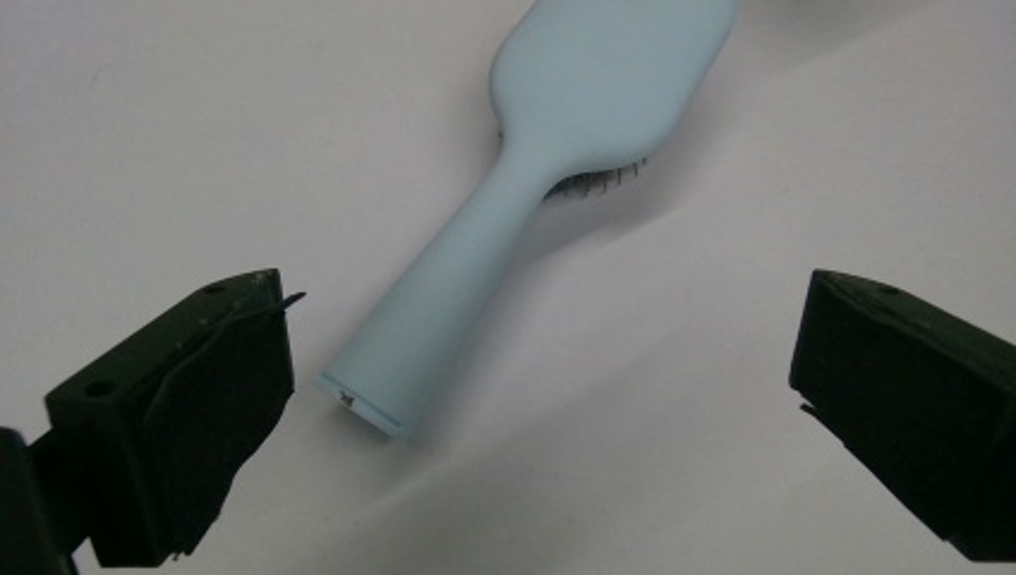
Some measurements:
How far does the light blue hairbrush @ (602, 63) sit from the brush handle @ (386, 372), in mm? 131
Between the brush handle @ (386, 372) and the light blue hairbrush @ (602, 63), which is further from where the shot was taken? light blue hairbrush
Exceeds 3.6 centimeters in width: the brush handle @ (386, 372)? No.
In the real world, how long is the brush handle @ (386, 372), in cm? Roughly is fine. 10
